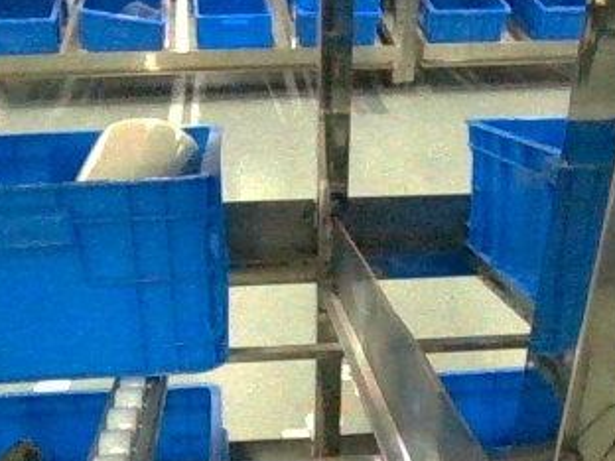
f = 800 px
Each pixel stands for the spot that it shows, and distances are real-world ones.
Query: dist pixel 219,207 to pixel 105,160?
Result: roughly 0.288 meters
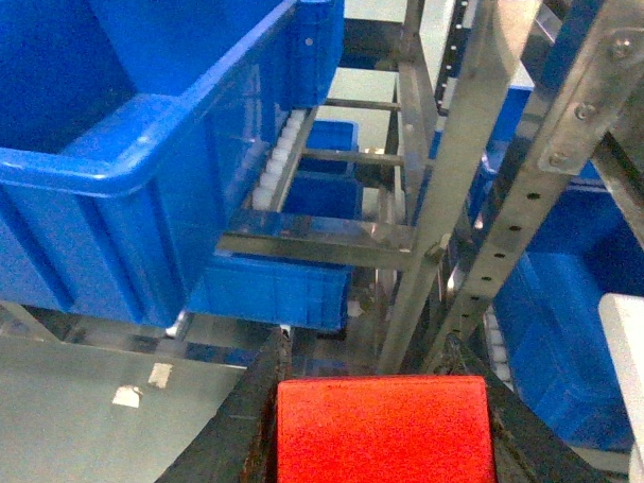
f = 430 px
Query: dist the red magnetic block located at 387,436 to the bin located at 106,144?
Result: roughly 0.638 meters
